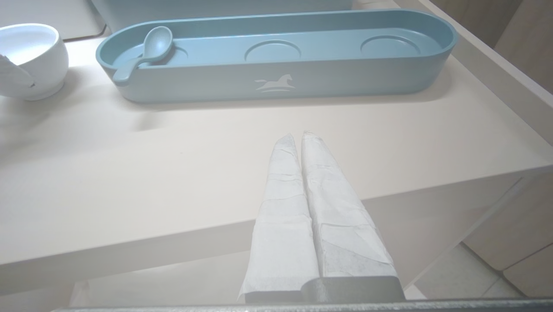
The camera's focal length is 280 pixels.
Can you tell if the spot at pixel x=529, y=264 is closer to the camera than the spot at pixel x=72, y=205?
No
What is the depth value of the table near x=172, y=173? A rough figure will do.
27 cm
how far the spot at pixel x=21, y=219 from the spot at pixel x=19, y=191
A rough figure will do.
4 cm
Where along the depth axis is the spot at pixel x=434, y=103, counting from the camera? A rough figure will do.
31 cm
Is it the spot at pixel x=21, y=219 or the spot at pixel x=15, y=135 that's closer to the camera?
The spot at pixel x=21, y=219
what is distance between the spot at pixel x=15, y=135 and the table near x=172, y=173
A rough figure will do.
21 cm
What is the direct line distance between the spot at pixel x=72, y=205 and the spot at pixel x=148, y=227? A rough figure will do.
8 cm
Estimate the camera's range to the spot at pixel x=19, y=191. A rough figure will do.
26 cm
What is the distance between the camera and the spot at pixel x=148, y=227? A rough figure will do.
23 cm
